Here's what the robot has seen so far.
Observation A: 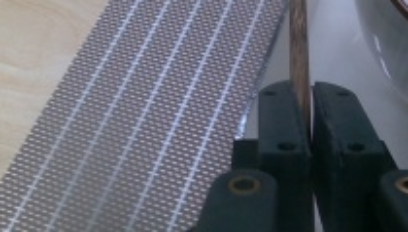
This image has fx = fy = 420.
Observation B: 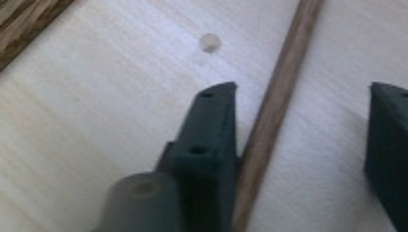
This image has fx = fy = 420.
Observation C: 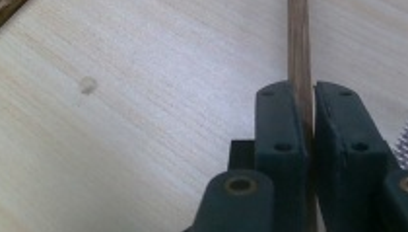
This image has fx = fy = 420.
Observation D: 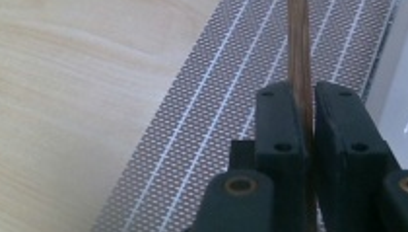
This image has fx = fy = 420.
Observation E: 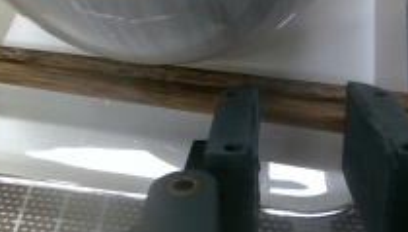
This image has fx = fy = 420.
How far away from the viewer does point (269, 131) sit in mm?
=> Roughly 134 millimetres.
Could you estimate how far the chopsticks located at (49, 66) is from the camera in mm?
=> Roughly 142 millimetres.
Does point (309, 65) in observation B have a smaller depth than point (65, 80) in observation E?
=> Yes.
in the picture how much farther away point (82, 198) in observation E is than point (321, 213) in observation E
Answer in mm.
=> Roughly 33 millimetres.
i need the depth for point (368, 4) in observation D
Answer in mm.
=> Roughly 179 millimetres.
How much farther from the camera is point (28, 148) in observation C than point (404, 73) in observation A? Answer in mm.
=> 45 millimetres.
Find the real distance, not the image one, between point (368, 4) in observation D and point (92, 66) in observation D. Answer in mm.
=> Roughly 127 millimetres.
